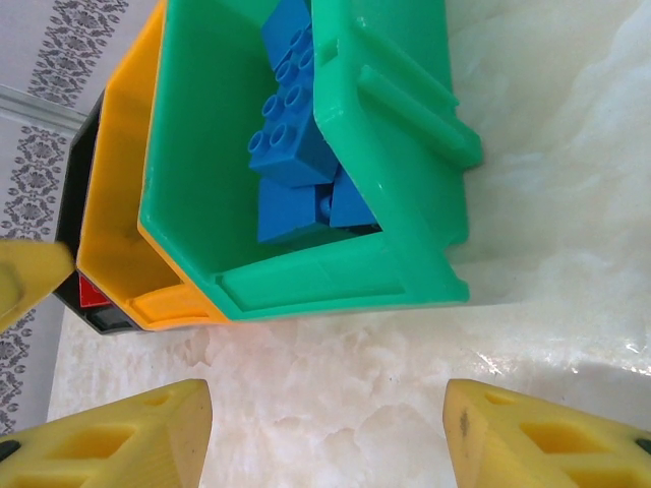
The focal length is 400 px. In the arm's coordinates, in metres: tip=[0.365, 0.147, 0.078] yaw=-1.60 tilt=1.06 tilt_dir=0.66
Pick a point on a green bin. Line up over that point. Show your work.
Green bin: pixel (385, 102)
Where the gripper would land: (474, 388)
Error right in the image ≈ 0.021 m (as if seen from straight overhead; perspective puts the point's pixel left of the landing spot)
Error up in the image ≈ 0.071 m
Image right, in the arm's axes = (cos(yaw), sin(yaw)) = (cos(-1.60), sin(-1.60)) = (-0.029, -1.000)
Image up, in the arm's axes = (-sin(yaw), cos(yaw)) = (1.000, -0.029)
Move = error right · image right + error up · image up = 0.021 · (-0.029, -1.000) + 0.071 · (1.000, -0.029) = (0.070, -0.023) m
Target = tip + move = (0.365, 0.147) + (0.070, -0.023) = (0.435, 0.124) m
Length of the move = √(0.070² + (-0.023)²) = 0.074 m
Lined up to begin with (within 0.02 m)? 0.074 ≥ 0.02, so no
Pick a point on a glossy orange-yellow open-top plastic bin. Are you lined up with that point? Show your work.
Glossy orange-yellow open-top plastic bin: pixel (123, 264)
Where the gripper would land: (474, 388)
Error right in the image ≈ -0.212 m
Error up in the image ≈ 0.075 m
Image right, in the arm's axes = (cos(yaw), sin(yaw)) = (cos(-1.60), sin(-1.60)) = (-0.029, -1.000)
Image up, in the arm's axes = (-sin(yaw), cos(yaw)) = (1.000, -0.029)
Move = error right · image right + error up · image up = -0.212 · (-0.029, -1.000) + 0.075 · (1.000, -0.029) = (0.081, 0.210) m
Target = tip + move = (0.365, 0.147) + (0.081, 0.210) = (0.446, 0.357) m
Length of the move = √(0.081² + 0.210²) = 0.225 m
Lined up (within 0.02 m)? 0.225 ≥ 0.02, so no
